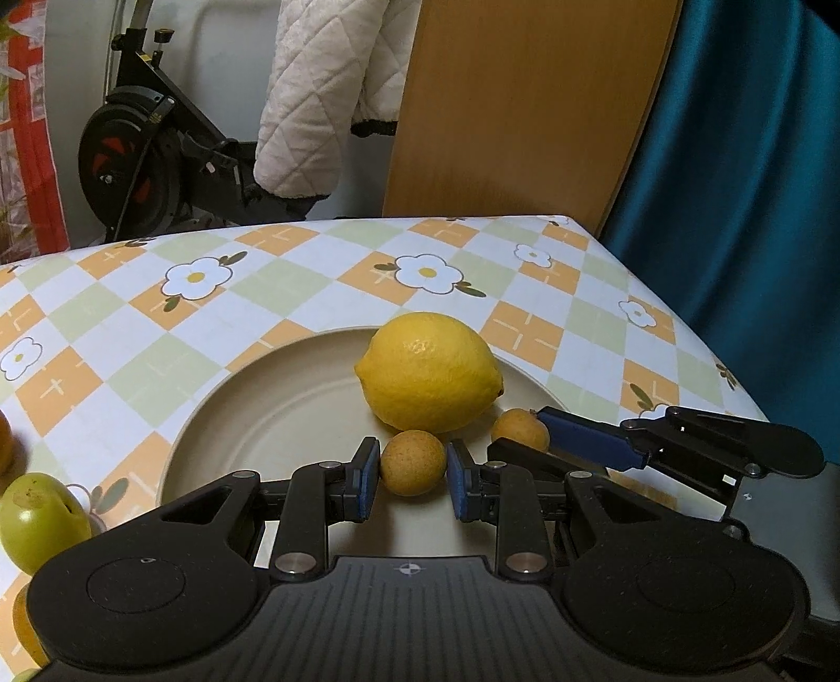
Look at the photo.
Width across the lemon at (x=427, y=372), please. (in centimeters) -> 5.8 cm.
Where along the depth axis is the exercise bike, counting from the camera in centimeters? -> 78.1 cm.
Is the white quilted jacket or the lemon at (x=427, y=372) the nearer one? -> The lemon.
